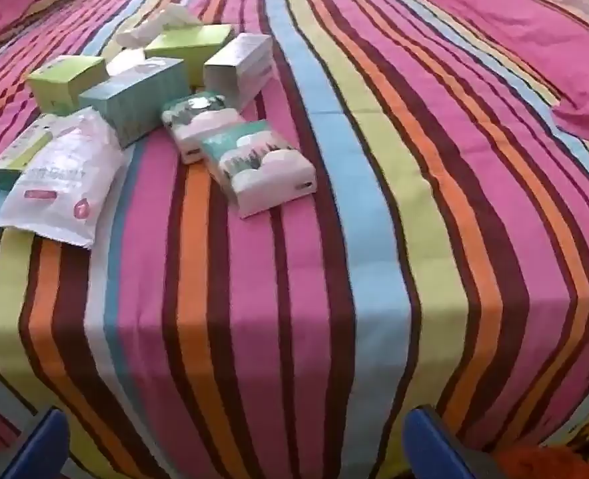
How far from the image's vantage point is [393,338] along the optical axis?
0.22 m

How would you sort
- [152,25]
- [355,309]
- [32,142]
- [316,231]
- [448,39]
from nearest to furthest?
[355,309]
[316,231]
[32,142]
[152,25]
[448,39]

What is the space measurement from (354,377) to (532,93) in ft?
1.34

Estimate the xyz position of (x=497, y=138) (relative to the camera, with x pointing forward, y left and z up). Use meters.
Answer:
(0.332, -0.185, 0.095)

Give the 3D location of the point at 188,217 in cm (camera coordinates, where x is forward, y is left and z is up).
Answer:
(25.0, 6.6, 1.5)

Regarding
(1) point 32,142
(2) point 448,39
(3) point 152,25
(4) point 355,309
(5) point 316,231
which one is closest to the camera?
(4) point 355,309

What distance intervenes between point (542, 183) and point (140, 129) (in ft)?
1.08

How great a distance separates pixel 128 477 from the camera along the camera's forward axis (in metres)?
0.31

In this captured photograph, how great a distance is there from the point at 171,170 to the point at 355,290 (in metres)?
0.16

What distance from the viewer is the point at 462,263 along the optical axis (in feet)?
0.78

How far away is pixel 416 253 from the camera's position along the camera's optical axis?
0.24m

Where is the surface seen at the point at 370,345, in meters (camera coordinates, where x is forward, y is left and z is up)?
(0.220, -0.043, -0.058)

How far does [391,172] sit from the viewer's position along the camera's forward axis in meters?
0.28

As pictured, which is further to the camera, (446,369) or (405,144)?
(405,144)

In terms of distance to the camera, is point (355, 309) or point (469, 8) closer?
point (355, 309)

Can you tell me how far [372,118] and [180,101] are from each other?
0.16 meters

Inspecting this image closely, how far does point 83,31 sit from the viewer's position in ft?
1.90

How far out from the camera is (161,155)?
299 millimetres

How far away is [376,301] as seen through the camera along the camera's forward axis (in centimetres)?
22.2

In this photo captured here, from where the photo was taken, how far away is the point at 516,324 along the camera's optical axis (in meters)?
0.23

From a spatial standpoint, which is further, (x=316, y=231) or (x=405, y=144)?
(x=405, y=144)

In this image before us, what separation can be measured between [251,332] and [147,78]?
0.721 ft

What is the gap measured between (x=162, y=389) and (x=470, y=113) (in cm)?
35.7
